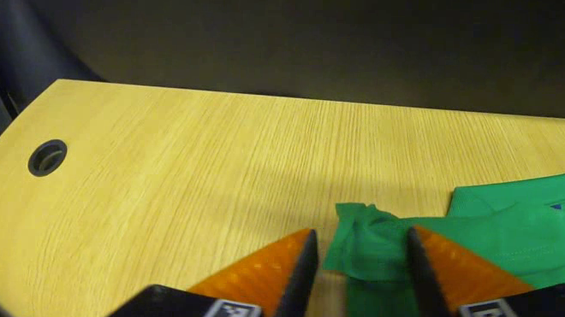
1. camera to pixel (483, 295) longer than camera to pixel (403, 297)? Yes or no?
no
2. Compute the depth of pixel (291, 239) in camera coordinates. Use centimeters. Round it.
13 cm
3. quick check: pixel (229, 272) or pixel (399, 238) closer to cam?
pixel (229, 272)
